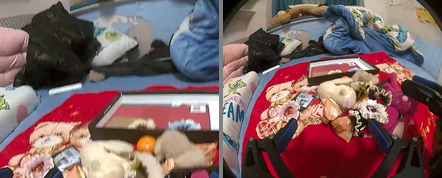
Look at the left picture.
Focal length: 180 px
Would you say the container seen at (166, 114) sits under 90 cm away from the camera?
Yes.

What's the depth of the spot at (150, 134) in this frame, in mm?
323 mm.

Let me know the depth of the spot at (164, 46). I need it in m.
1.085 m.

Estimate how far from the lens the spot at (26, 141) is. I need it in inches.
17.3 in.

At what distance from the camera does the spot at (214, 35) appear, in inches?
24.7 in.

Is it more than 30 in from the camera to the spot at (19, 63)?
Yes.

